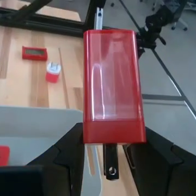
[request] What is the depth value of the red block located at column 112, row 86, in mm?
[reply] It's roughly 81 mm from the lens.
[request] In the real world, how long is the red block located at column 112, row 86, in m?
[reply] 0.056 m.
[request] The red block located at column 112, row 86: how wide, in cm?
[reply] About 2.6 cm.
